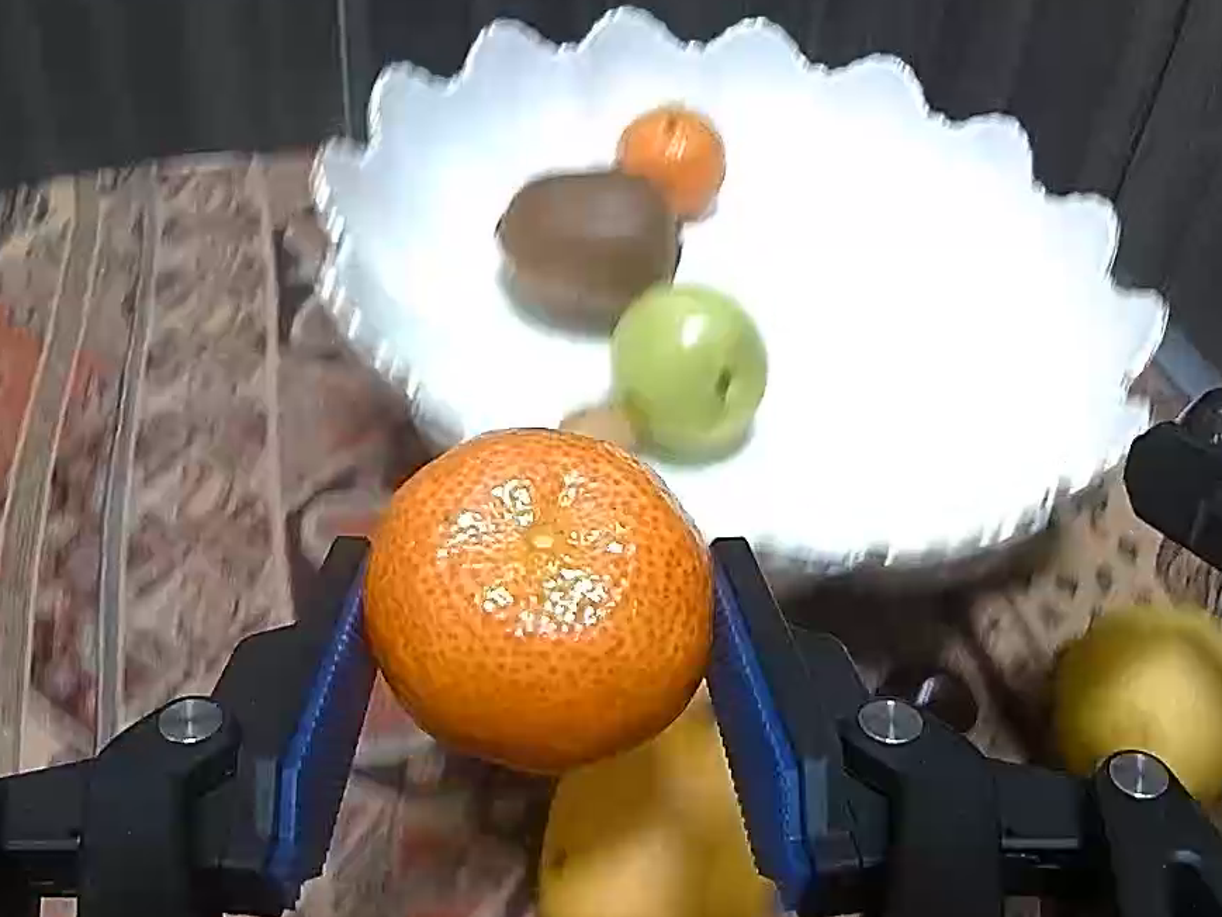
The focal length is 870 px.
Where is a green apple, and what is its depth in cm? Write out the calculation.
Position in the image: (685, 350)
Edges: (689, 286), (689, 459)
Span in the image = 459 - 286 = 173 px
Actual span: about 5.0 cm
Depth = focal length * actual span / span in the image = 870 * 5.0 / 173 = 25.1 cm
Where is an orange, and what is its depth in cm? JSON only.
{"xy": [536, 591], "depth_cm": 9.3}
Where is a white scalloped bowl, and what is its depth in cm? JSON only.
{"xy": [958, 350], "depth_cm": 29.8}
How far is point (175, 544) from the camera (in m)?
0.231
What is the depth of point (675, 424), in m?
0.242
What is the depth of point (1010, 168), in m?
0.313
